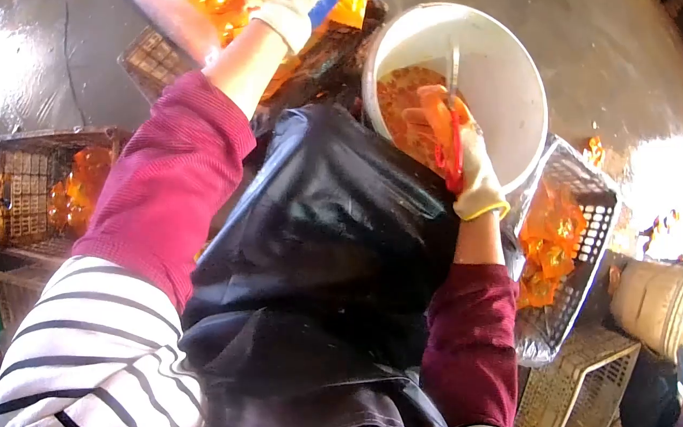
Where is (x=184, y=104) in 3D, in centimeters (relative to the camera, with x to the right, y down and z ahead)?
(-12.8, -9.0, 24.1)

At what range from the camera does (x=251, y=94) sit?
0.297 meters

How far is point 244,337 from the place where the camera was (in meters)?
0.199

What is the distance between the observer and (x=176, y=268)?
7.59 inches

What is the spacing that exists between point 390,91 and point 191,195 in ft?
1.901

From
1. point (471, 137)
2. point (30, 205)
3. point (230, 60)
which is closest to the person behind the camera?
point (230, 60)

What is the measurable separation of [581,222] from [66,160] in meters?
1.449

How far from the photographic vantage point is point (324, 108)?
363 mm

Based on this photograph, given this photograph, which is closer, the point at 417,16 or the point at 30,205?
the point at 417,16

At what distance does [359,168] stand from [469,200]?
0.422ft

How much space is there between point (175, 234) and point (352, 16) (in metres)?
0.322

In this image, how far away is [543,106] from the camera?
0.463m

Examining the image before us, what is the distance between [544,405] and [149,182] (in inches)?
46.14

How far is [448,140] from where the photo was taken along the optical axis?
0.366 m

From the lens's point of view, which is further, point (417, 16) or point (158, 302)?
point (417, 16)

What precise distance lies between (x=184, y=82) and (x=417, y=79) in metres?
0.577

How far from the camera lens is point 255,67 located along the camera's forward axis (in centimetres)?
28.4

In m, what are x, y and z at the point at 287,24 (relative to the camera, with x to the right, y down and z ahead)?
(-0.048, -0.188, 0.289)

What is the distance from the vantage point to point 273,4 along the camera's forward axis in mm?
278

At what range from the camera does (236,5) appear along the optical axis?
46.0 centimetres

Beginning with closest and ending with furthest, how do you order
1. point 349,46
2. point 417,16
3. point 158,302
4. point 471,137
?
1. point 158,302
2. point 471,137
3. point 417,16
4. point 349,46

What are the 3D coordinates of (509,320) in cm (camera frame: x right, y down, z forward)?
(18.6, 11.7, 31.6)
